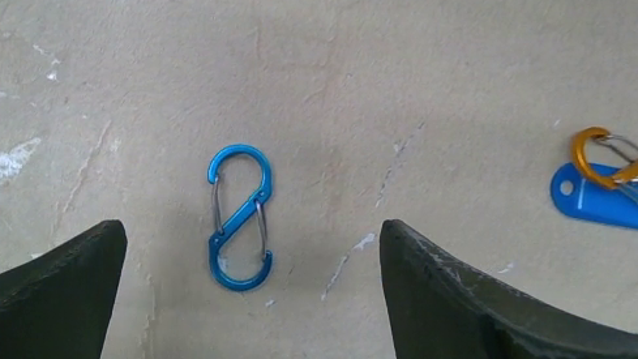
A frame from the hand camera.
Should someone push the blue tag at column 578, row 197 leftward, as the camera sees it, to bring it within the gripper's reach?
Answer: yes
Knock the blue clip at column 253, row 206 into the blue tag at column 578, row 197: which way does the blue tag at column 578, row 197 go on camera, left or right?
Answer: right
